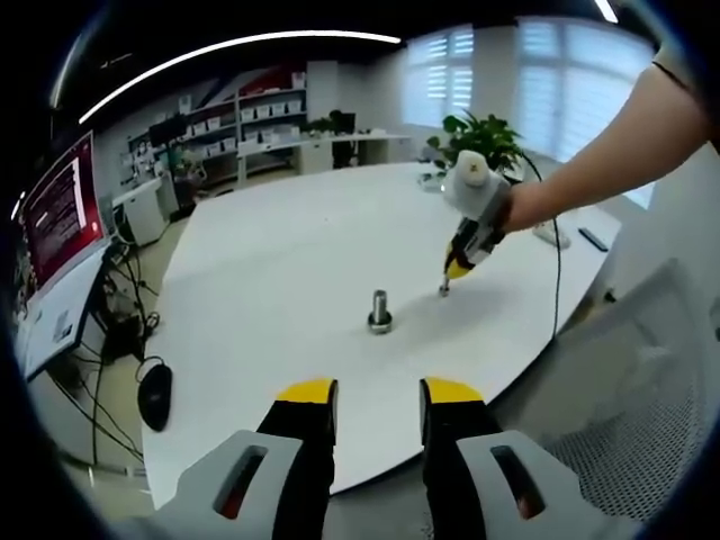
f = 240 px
1. Estimate the distance between the camera and the bench seen at column 281, row 270. Answer in cm.
It's 46.0 centimetres away.
2. Which of these two is further from the camera: the stud seen at column 380, row 312, the point at column 412, row 133?
The point at column 412, row 133.
3. Is it the case that the point at column 518, row 101 lies farther from the camera than the point at column 503, row 204?
Yes
